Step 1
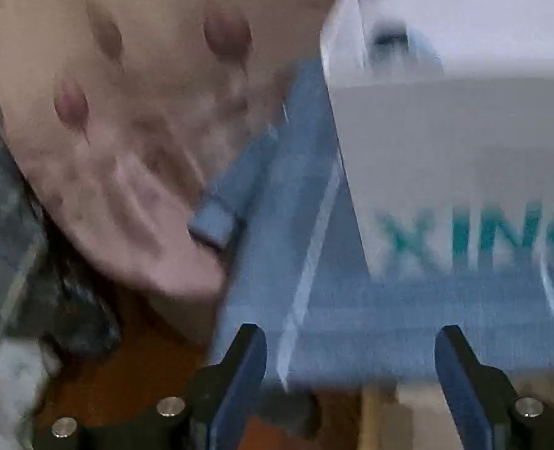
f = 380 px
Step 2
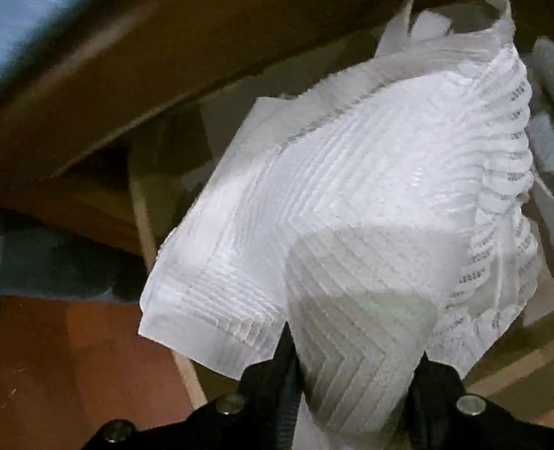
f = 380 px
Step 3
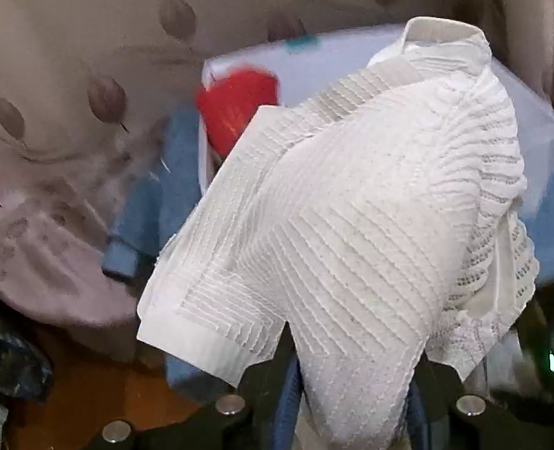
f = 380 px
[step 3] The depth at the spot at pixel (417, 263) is nine centimetres.
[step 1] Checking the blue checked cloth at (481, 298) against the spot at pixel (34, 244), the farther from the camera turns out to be the spot at pixel (34, 244).
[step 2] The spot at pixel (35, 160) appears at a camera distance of fourteen centimetres.
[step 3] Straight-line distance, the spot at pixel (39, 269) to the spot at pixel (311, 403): sixty-nine centimetres.
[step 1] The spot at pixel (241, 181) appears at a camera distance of forty-nine centimetres.
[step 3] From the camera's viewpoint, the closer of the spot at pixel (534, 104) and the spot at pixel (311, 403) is the spot at pixel (311, 403).
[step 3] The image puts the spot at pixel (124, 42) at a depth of forty-seven centimetres.
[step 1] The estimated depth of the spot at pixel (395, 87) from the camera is twelve centimetres.
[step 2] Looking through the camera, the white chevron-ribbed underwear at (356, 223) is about ten centimetres away.
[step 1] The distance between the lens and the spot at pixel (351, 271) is twenty centimetres.
